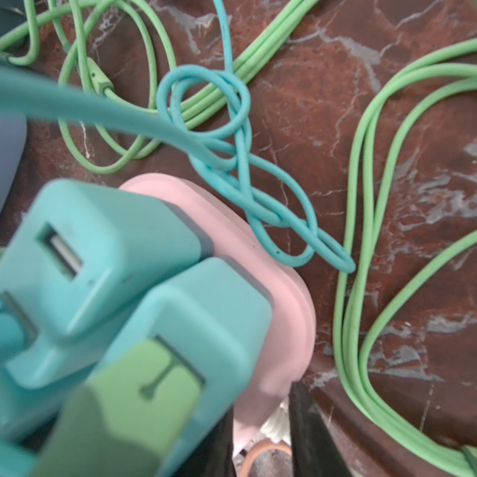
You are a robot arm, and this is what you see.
Q: Which side of the teal plug at <99, 242>, right or left from the camera's view, can a gripper come in from sideways with no risk of bumping the pink socket at <287, 346>?
A: Left.
Q: If you subtract the horizontal image position of the teal plug at <99, 242> from that of the pink socket at <287, 346>, measured from the left edge, is the result positive?
A: Yes.
